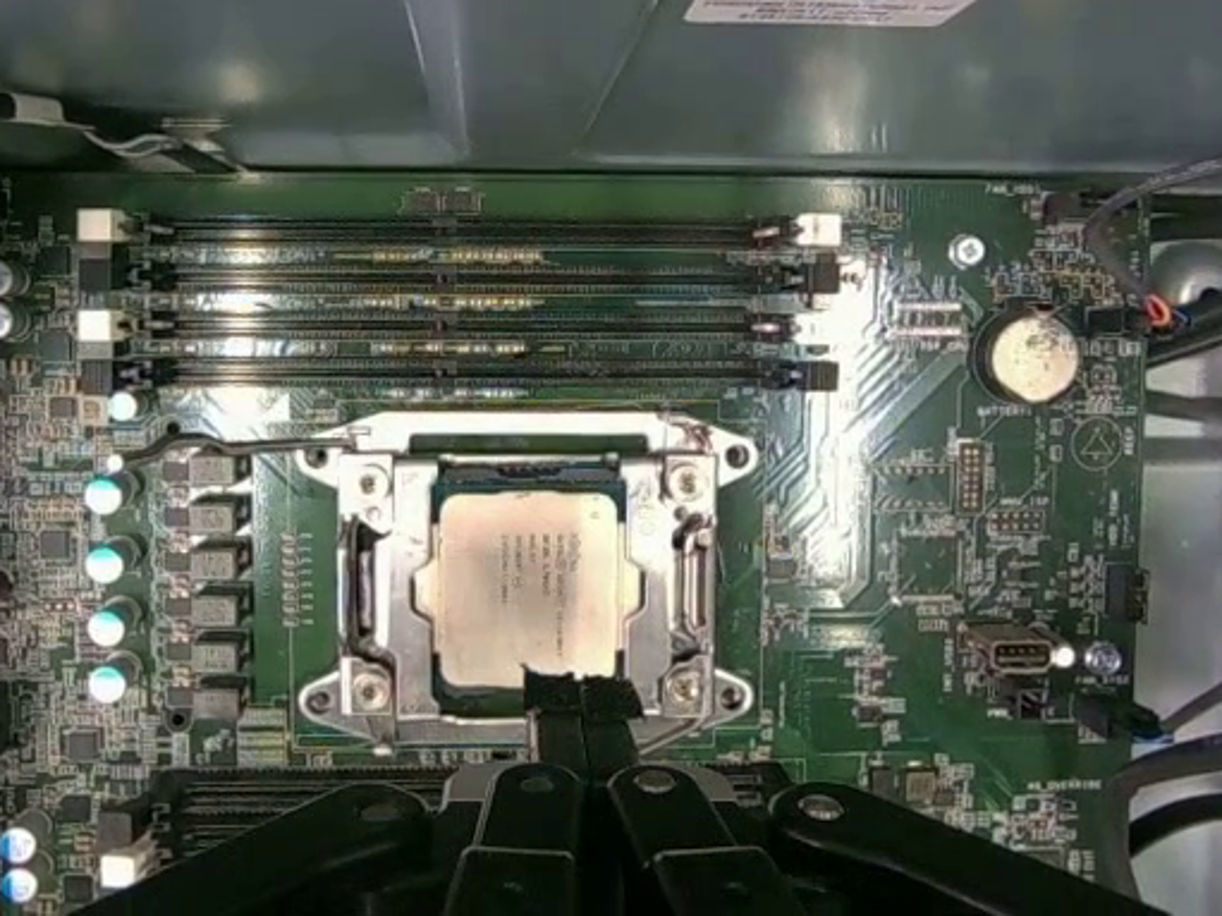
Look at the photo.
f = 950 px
If this image were shown on a transparent display and viewed from its front, is the cpu to the left or right of the coin battery at (x=1024, y=355)?
left
Imagine looking back at the camera from the far side of the scene. Would the cpu be on your right or left compared to the coin battery at (x=1024, y=355)?
right
For a loop over y counting up from 0 in top-left-origin pixel coordinates, which is reached first, the coin battery at (x=1024, y=355) or the cpu?
the coin battery
